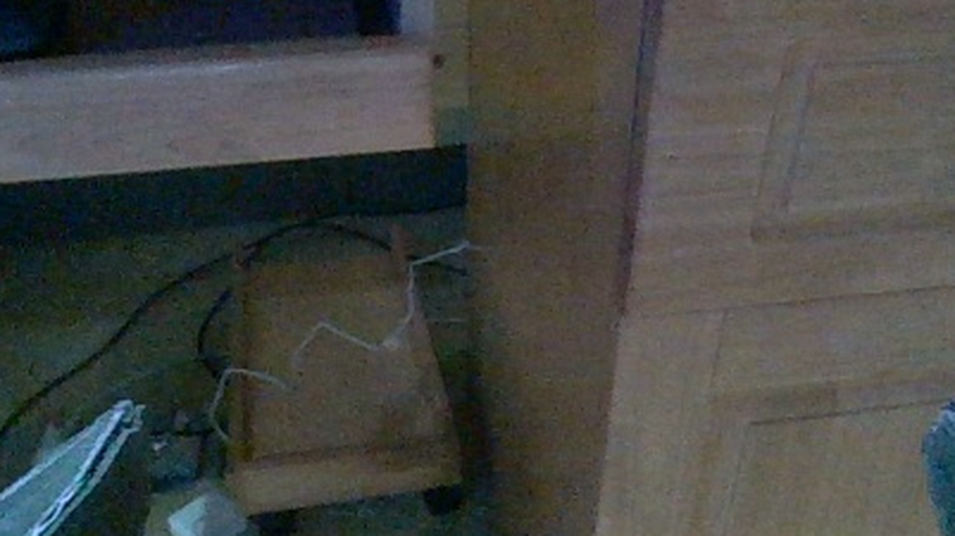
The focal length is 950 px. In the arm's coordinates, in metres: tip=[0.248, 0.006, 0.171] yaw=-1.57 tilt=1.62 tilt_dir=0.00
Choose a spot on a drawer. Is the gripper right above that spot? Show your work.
Drawer: at (929, 86)
Going straight down, the gripper lands at: (527, 511)
Error right in the picture ≈ 0.216 m
Error up in the picture ≈ 0.353 m
Picture right, in the arm's axes = (cos(yaw), sin(yaw)) = (cos(-1.57), sin(-1.57)) = (0.001, -1.000)
Picture up, in the arm's axes = (-sin(yaw), cos(yaw)) = (1.000, 0.001)
Move = error right × picture right + error up × picture up = 0.216 × (0.001, -1.000) + 0.353 × (1.000, 0.001) = (0.353, -0.216) m
Goal = tip + move = (0.248, 0.006) + (0.353, -0.216) = (0.601, -0.210) m
Distance to move = √(0.353² + (-0.216)²) = 0.414 m
Lined up (within 0.02 m)? 0.414 ≥ 0.02, so no
